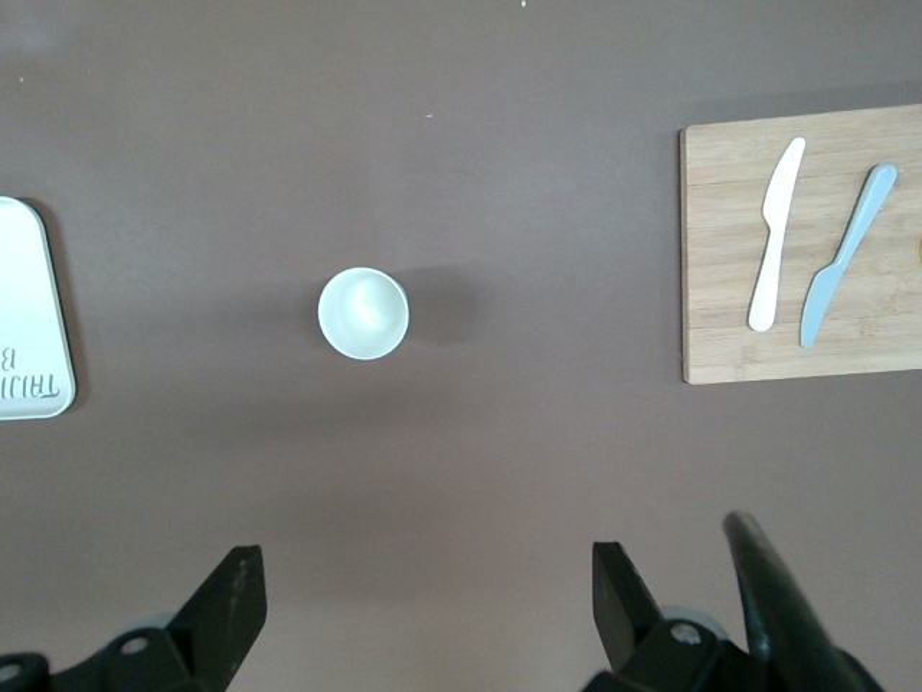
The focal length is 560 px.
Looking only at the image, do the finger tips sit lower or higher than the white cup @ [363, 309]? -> The finger tips are lower in the image.
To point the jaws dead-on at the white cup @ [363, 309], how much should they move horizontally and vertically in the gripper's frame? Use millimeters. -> Move the gripper 80mm left and 54mm up.
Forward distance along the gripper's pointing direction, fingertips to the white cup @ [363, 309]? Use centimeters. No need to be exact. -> 37cm ahead.
